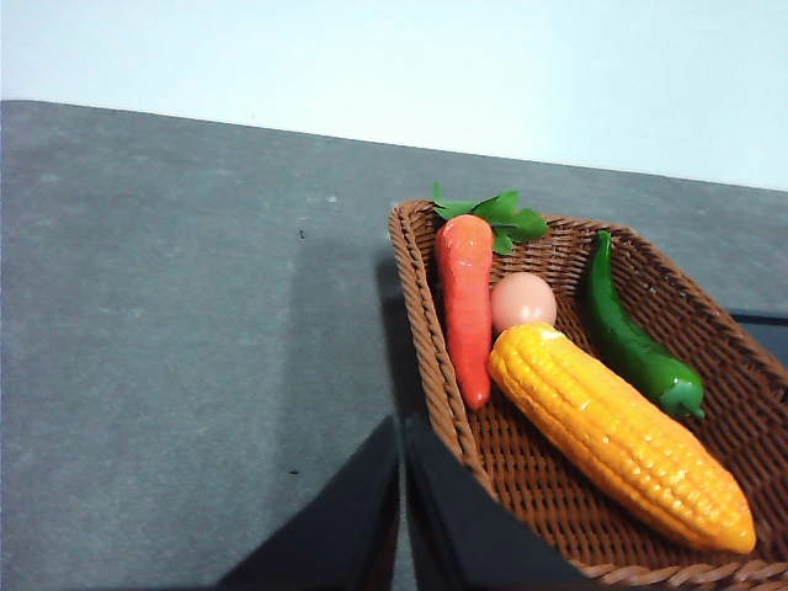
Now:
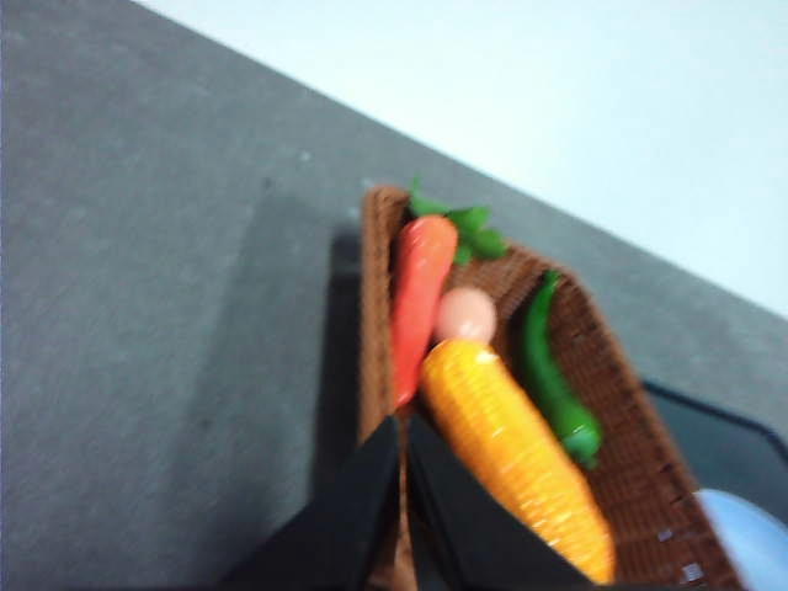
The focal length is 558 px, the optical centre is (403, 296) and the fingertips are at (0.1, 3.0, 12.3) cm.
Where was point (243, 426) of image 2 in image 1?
[330, 466]
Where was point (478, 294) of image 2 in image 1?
[530, 276]
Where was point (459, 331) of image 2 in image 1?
[520, 317]
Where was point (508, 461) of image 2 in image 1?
[606, 431]
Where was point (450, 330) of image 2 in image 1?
[510, 319]
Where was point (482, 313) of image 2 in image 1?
[538, 293]
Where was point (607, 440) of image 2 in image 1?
[710, 385]
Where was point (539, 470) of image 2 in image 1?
[640, 434]
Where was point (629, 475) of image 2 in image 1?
[744, 416]
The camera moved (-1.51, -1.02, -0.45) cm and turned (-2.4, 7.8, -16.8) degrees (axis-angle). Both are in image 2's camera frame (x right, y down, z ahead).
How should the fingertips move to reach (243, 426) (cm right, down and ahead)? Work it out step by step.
In image 1: (330, 466)
Lens distortion: small
Without the rotation = (330, 466) rotated by (2.4, -7.8, 16.8) degrees = (209, 406)
Shift in x = 209 - 243 = -34 px
Pixels from centre = 209 - 403 = -194 px
Depth = (focal length · move right - pixels from centre · move ahead) / shift = (558 · (-1.51) - (-194) · (-0.45)) / (-34) = (-842.58 - 87.3) / (-34) = -929.88 / (-34) = 27.3 cm
Right of the camera = (x - centre x) · depth / focal length = (243 - 403) · 27.3 / 558 = -7.8 cm
Down from the camera = (y - centre y) · depth / focal length = (426 - 296) · 27.3 / 558 = 6.4 cm
Offset = (right, down, depth) - fingertips = (-7.8, 6.4, 27.3) - (0.1, 3.0, 12.3) = (-7.9, 3.4, 15.0) cm
Between the fingers? no
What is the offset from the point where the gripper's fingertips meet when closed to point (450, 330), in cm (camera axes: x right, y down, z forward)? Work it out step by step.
In image 1: (510, 319)
Lens distortion: small
Without the rotation = (510, 319) rotated by (2.4, -7.8, 16.8) degrees = (426, 314)
Shift in x = 426 - 450 = -24 px
Pixels from centre = 426 - 403 = 23 px
Depth = (focal length · move right - pixels from centre · move ahead) / shift = (558 · (-1.51) - 23 · (-0.45)) / (-24) = (-842.58 - (-10.35)) / (-24) = -832.23 / (-24) = 34.7 cm
Right of the camera = (x - centre x) · depth / focal length = (450 - 403) · 34.7 / 558 = 2.9 cm
Down from the camera = (y - centre y) · depth / focal length = (330 - 296) · 34.7 / 558 = 2.1 cm
Offset = (right, down, depth) - fingertips = (2.9, 2.1, 34.7) - (0.1, 3.0, 12.3) = (2.8, -0.9, 22.4) cm
Between the fingers? no
